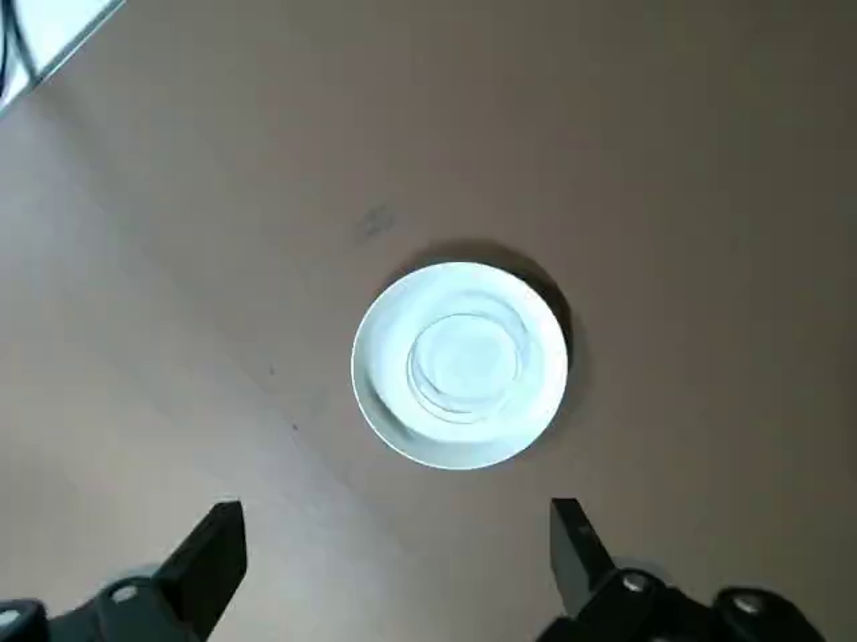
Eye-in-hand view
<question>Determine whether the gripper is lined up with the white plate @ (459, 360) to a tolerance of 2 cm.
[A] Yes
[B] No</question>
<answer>[B]</answer>
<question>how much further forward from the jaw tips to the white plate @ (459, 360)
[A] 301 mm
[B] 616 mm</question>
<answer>[A]</answer>
